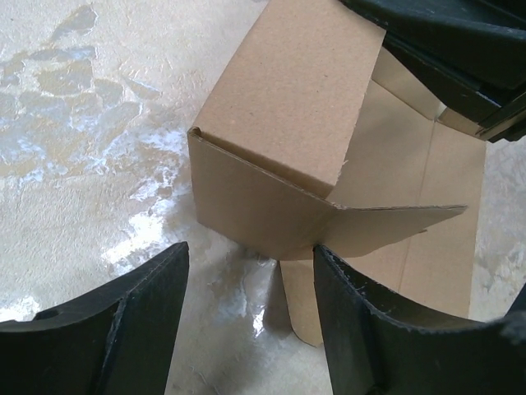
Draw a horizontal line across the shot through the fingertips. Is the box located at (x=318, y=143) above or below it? Above
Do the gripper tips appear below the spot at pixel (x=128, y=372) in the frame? No
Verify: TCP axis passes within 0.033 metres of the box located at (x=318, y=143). No
